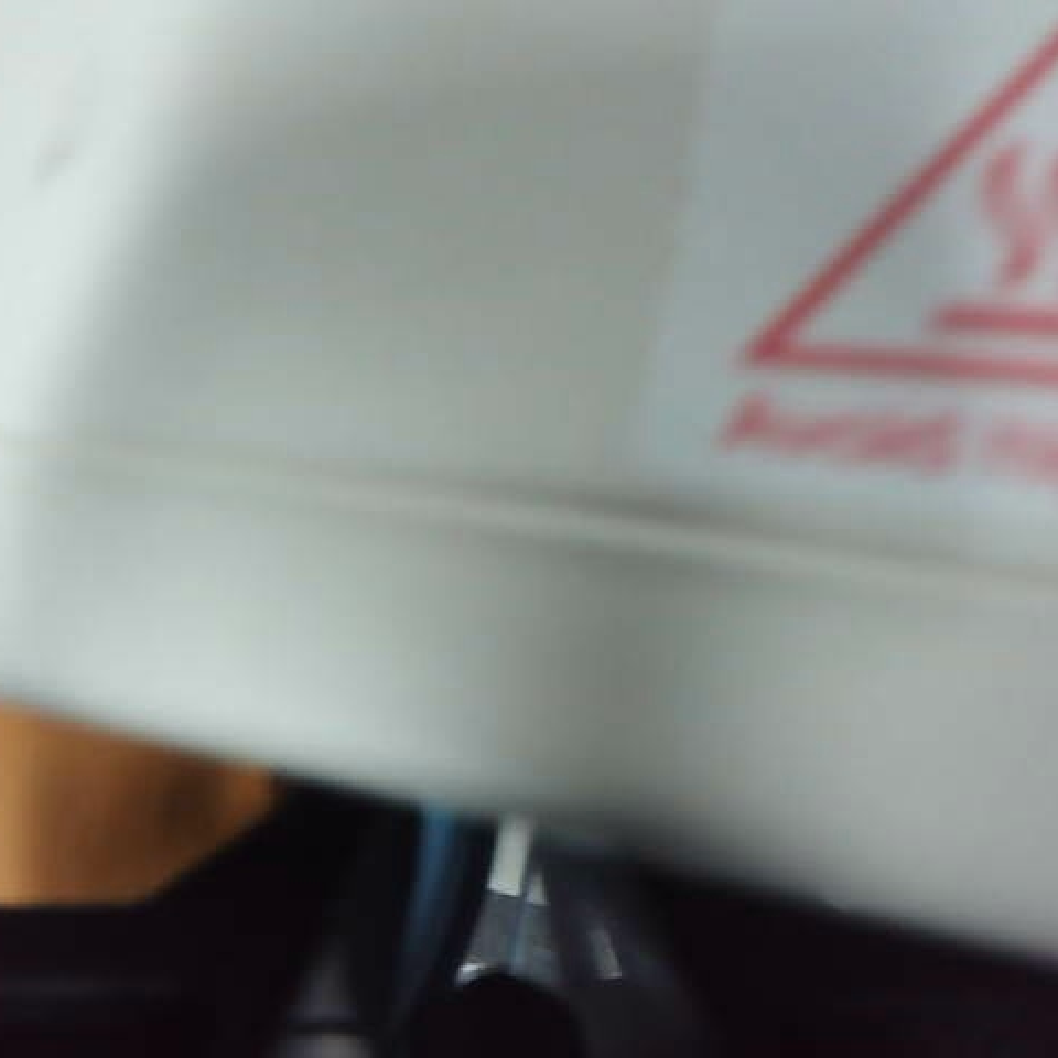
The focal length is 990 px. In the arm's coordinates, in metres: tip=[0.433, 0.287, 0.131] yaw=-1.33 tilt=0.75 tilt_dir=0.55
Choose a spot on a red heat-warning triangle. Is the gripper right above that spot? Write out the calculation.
Red heat-warning triangle: at (979, 254)
Spot straight below the gripper: (479, 717)
Gap right in the image ≈ 0.059 m
Gap up in the image ≈ 0.036 m
Image right, in the arm's axes = (cos(yaw), sin(yaw)) = (cos(-1.33), sin(-1.33)) = (0.238, -0.971)
Image up, in the arm's axes = (-sin(yaw), cos(yaw)) = (0.971, 0.238)
Move = gap right × image right + gap up × image up = 0.059 × (0.238, -0.971) + 0.036 × (0.971, 0.238) = (0.049, -0.049) m
Goal = tip + move = (0.433, 0.287) + (0.049, -0.049) = (0.482, 0.238) m
Distance to move = √(0.049² + (-0.049)²) = 0.069 m
Lined up (within 0.02 m)? 0.069 ≥ 0.02, so no
